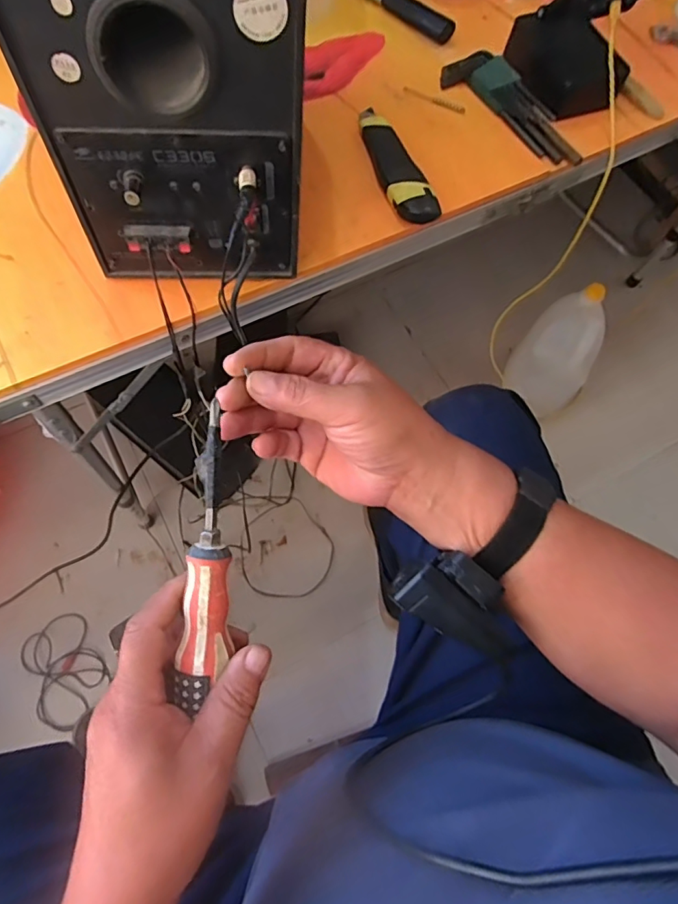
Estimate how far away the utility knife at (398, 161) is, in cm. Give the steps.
Edge pixels: (359, 114), (431, 222)
True size parallel to the image plane ≈ 12.6 cm
Size in the image = sqrt((431 - 359)^2 + (222 - 114)^2) = 130 px
Focal length ≈ 510 px
Distance from the camera = focal length * true size / size in the image = 510 * 12.6 / 130 = 49.4 cm
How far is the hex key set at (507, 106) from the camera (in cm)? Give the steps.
Edge pixels: (445, 66), (580, 162)
True size parallel to the image plane ≈ 17.3 cm
Size in the image = sqrt((580 - 445)^2 + (162 - 66)^2) = 166 px
Distance from the camera = focal length * true size / size in the image = 510 * 17.3 / 166 = 53.2 cm
